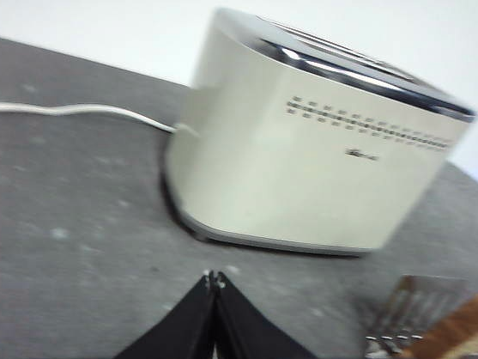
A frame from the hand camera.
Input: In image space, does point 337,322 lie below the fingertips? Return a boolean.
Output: true
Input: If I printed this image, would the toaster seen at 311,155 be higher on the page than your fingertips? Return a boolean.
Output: true
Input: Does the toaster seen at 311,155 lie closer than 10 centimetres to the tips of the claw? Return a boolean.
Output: false
